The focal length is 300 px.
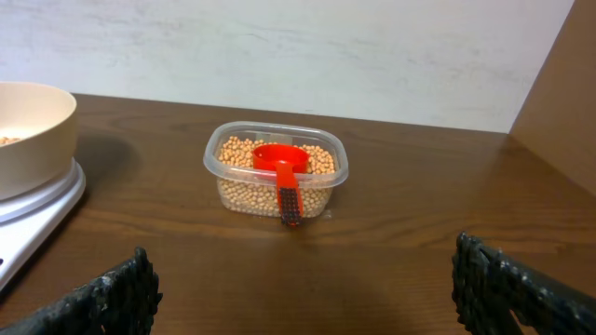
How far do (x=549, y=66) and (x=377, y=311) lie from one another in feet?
2.027

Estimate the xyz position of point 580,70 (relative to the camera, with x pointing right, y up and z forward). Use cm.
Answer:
(50.1, 16.8, 52.6)

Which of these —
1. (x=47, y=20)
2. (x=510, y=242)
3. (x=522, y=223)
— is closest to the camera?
(x=510, y=242)

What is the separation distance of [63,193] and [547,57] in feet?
2.701

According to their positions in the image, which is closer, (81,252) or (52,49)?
(81,252)

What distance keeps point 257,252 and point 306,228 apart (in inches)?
2.63

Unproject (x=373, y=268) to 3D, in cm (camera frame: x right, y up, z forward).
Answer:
(8.0, -10.5, 30.8)

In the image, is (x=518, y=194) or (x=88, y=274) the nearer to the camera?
(x=88, y=274)

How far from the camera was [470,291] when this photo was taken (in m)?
0.079

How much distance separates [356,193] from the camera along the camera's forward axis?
1.367 feet

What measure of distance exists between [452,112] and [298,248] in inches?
19.75

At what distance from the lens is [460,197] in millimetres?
436

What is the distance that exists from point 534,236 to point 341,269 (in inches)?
10.62

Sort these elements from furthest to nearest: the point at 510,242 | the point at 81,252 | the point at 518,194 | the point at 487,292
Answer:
1. the point at 518,194
2. the point at 510,242
3. the point at 81,252
4. the point at 487,292

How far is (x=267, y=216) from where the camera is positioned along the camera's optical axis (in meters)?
0.356

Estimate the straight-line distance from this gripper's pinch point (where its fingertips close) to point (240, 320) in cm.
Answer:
18.4

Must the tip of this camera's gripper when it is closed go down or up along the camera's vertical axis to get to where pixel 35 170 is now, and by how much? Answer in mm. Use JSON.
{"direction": "up", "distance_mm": 31}

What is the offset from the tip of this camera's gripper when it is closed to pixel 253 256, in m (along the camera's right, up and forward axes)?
(-0.042, -0.056, 0.210)

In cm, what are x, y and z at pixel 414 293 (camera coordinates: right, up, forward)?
(11.5, -12.3, 28.9)

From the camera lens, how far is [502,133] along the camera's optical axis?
669 millimetres

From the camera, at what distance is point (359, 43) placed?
0.553 m

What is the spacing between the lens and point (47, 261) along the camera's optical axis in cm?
27.0

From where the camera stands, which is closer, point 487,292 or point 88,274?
point 487,292

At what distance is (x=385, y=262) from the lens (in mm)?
317

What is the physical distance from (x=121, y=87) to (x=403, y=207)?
1.803 feet

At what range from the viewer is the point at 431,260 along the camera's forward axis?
1.075ft

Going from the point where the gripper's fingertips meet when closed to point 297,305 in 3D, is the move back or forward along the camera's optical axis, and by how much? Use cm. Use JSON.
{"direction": "forward", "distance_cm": 17.0}
